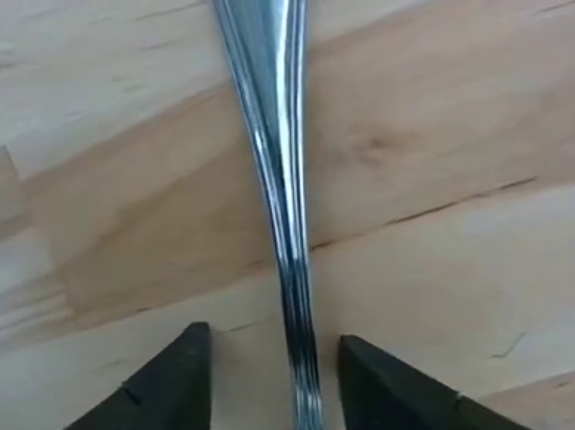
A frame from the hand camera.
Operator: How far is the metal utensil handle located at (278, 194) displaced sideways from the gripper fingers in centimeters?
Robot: 0.1 centimetres to the left
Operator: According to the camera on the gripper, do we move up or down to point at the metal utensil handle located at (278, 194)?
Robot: up
